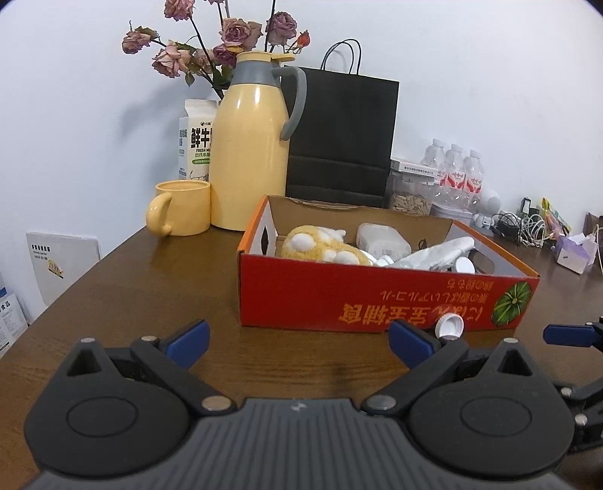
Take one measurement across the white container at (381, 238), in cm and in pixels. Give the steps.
Physical size ≈ 8.0 cm
Opposite edges: (356, 238), (410, 246)
Size in the image = sqrt((410 - 356)^2 + (246 - 238)^2) = 55 px
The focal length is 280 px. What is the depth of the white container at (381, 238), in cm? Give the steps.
Depth = focal length * physical size / size in the image = 280 * 8.0 / 55 = 40.7 cm
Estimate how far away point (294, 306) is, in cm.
23.0
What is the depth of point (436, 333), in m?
0.236
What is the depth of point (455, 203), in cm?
66.2
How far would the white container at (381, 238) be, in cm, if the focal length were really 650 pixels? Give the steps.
Depth = focal length * physical size / size in the image = 650 * 8.0 / 55 = 94.5 cm
